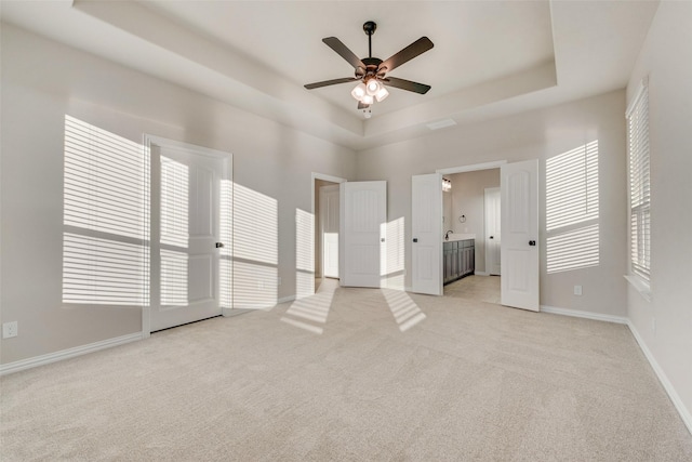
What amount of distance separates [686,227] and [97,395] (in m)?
3.90

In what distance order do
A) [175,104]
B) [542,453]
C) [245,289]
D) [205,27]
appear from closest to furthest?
[542,453], [205,27], [175,104], [245,289]

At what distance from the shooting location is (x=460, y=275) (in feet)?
22.0

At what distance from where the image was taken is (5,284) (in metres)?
2.37

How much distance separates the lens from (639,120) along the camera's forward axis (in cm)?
286

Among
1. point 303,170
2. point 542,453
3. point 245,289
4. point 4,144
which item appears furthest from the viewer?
point 303,170

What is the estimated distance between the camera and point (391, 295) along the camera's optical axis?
16.6 feet

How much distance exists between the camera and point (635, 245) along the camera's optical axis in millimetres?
3166

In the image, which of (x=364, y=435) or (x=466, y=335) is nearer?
(x=364, y=435)

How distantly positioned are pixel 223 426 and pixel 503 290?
3992mm

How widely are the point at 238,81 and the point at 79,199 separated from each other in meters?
1.96

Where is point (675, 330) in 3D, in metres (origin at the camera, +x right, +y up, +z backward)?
(2.14, -0.65, -1.93)

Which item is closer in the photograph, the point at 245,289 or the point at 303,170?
the point at 245,289

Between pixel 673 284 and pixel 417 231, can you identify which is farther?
pixel 417 231

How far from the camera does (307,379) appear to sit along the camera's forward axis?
2227 mm

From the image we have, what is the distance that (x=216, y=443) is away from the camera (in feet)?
5.13

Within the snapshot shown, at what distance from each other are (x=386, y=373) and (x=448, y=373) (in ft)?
1.55

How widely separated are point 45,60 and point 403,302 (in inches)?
189

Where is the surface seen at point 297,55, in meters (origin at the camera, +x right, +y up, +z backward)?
(-0.54, 1.98, -3.36)

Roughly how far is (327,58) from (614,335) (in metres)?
4.29

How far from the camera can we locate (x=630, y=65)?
2973 millimetres

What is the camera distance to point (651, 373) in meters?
2.27

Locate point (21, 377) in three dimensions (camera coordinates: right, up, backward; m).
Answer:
(-2.52, -1.13, -2.30)
